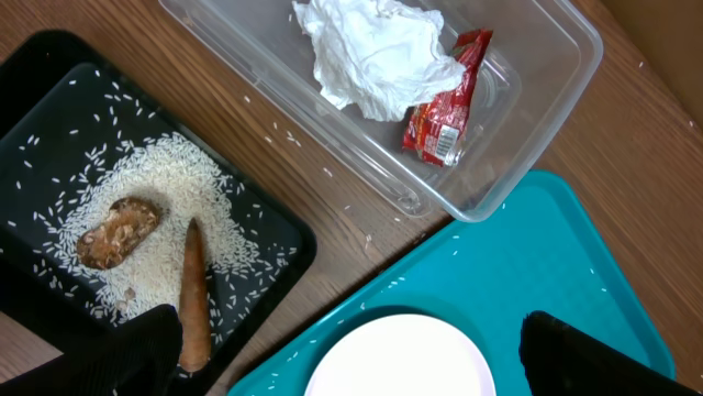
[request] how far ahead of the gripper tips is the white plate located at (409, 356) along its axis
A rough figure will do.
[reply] The remaining forward travel before the fingers are even with the white plate located at (409, 356) is 17 cm.
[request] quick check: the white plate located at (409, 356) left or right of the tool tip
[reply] Compared with the jaws, the white plate located at (409, 356) is off to the right.
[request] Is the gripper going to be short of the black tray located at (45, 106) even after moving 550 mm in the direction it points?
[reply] no
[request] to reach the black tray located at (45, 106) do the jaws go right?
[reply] no
